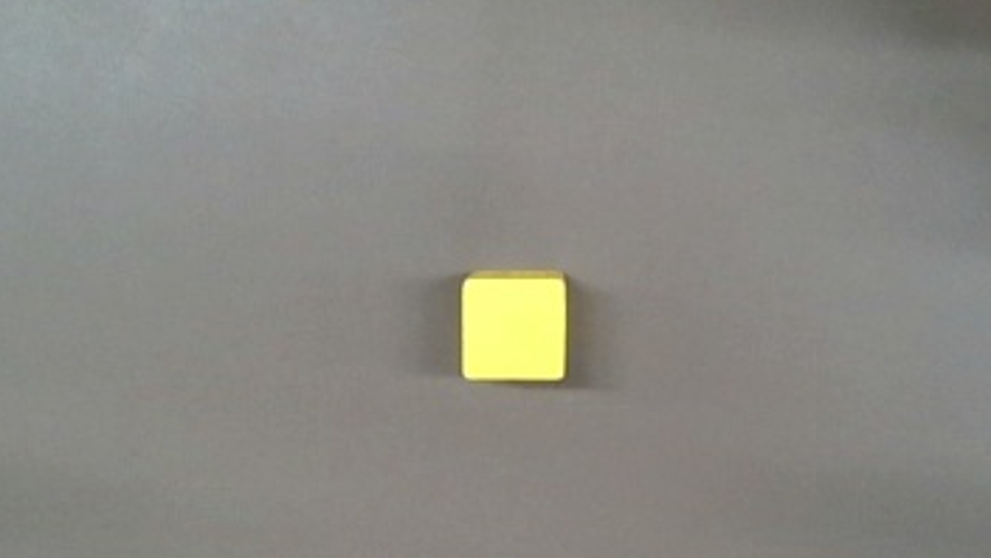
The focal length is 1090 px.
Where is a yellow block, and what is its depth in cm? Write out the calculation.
Position in the image: (513, 331)
Opposite edges: (516, 271), (516, 384)
Size in pixels = 384 - 271 = 113 px
Physical size ≈ 5.5 cm
Depth = focal length · physical size / size in pixels = 1090 · 5.5 / 113 = 53.1 cm
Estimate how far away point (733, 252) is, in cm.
57.0
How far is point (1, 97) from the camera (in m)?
0.585
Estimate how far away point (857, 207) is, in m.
0.563
